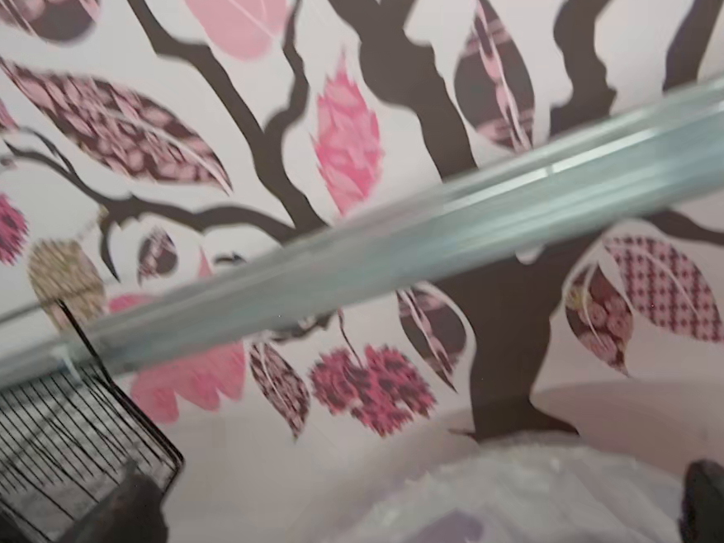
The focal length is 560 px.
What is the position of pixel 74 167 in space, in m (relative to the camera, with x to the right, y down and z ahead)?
(-0.165, -0.060, 0.339)

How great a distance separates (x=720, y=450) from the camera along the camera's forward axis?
32.0 cm

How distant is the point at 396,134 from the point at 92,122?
0.566 feet

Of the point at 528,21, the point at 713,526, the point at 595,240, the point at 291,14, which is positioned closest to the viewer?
the point at 713,526

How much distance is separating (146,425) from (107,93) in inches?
7.62

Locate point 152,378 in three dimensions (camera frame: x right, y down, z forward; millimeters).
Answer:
(-153, 69, 451)

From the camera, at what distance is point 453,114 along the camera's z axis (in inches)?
9.65

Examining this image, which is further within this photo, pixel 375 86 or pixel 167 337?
pixel 167 337

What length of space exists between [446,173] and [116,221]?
0.21 metres

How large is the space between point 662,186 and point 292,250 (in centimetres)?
17.5

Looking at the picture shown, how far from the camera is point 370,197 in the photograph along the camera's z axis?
290mm

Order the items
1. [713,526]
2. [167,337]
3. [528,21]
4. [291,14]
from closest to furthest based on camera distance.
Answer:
[713,526] → [528,21] → [291,14] → [167,337]

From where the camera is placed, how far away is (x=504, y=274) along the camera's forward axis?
29.6 cm

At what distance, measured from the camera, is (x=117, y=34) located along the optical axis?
27.4cm

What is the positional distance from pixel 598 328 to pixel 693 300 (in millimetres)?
50

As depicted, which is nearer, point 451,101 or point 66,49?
point 451,101

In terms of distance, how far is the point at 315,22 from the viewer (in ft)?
0.78

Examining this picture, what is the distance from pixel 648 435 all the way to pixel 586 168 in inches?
7.98

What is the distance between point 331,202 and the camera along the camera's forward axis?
0.982 ft

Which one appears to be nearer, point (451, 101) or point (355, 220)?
point (451, 101)

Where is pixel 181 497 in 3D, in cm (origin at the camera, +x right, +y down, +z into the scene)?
(-15.4, 17.9, 54.4)

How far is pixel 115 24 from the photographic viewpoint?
270 millimetres

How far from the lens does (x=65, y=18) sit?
0.910 ft
